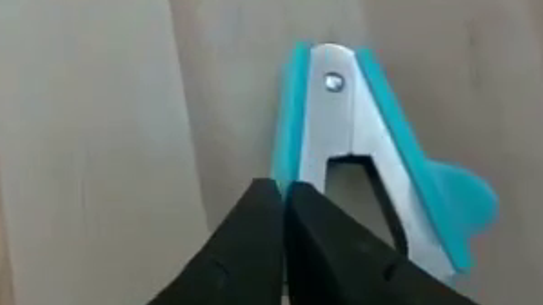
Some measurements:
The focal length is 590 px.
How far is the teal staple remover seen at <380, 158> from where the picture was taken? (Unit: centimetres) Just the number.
14.3
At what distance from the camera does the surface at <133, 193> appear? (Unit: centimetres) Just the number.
15.7
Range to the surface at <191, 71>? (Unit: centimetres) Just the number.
16.4
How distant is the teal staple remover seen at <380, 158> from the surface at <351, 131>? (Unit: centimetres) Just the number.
0.9
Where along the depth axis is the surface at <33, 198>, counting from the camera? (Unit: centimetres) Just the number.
15.1
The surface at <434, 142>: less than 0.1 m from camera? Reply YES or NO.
NO
